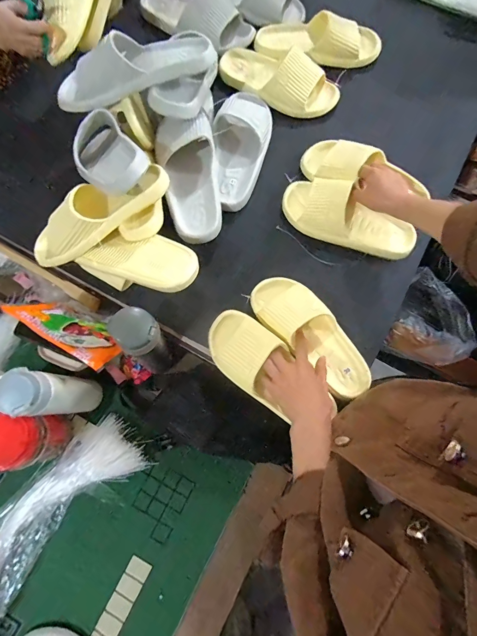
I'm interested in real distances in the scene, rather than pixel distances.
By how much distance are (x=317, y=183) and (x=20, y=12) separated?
0.609 meters

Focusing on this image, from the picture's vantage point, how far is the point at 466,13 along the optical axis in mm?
764

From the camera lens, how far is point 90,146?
638 millimetres

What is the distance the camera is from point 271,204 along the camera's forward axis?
642 millimetres

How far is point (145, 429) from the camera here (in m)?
0.627

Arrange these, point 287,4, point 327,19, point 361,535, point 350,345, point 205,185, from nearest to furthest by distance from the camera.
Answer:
1. point 361,535
2. point 350,345
3. point 205,185
4. point 327,19
5. point 287,4

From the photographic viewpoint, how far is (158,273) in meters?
0.505

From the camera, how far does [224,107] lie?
2.017 ft

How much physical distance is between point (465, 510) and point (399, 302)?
0.592 metres

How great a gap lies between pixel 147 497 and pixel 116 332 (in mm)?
350

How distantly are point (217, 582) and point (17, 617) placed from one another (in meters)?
0.353

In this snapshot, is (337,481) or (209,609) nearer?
(337,481)

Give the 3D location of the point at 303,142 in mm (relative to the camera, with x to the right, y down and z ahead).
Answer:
(137, -372, 678)

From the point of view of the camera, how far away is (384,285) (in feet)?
2.351

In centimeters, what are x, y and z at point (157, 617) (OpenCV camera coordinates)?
(-14.2, 52.6, 56.2)

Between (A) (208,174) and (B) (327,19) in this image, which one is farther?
(B) (327,19)

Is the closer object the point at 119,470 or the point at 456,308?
the point at 119,470

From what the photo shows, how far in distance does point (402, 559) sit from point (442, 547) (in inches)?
1.05

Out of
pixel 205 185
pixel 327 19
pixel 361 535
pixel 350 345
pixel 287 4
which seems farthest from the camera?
pixel 287 4

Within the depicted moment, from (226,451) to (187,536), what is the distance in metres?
0.164

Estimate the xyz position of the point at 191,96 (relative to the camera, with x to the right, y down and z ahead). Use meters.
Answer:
(-0.091, -0.431, 0.623)

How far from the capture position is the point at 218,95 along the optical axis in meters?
0.707

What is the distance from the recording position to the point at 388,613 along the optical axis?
0.188 m
